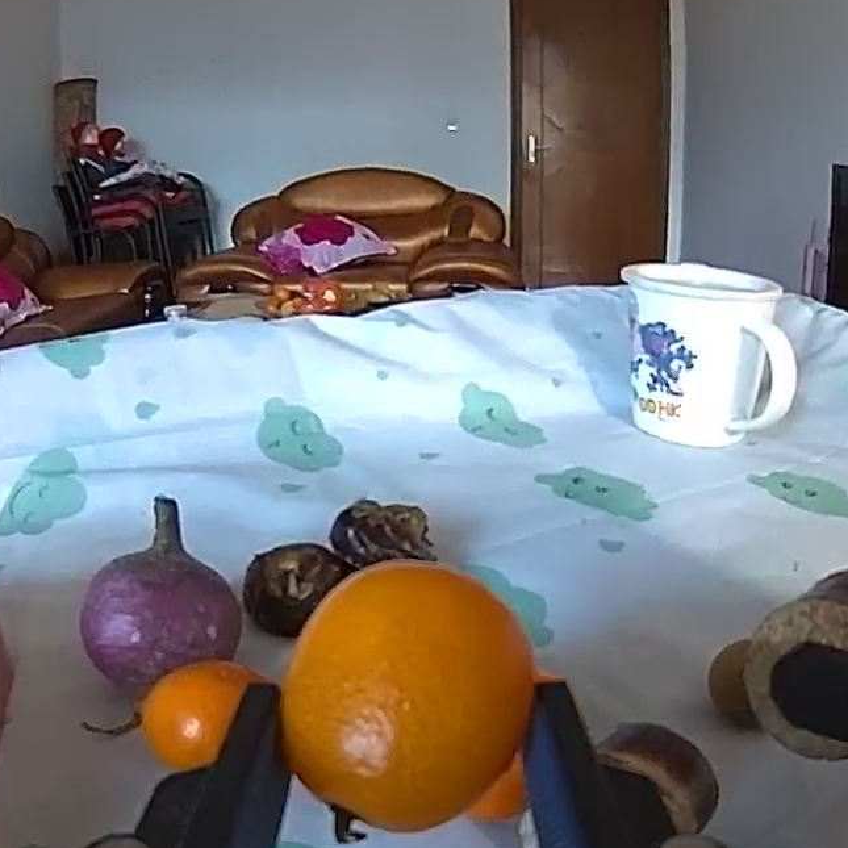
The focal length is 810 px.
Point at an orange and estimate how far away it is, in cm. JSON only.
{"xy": [410, 668], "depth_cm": 10.2}
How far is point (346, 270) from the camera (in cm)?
331.0
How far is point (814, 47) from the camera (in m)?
2.248
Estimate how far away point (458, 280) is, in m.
3.367
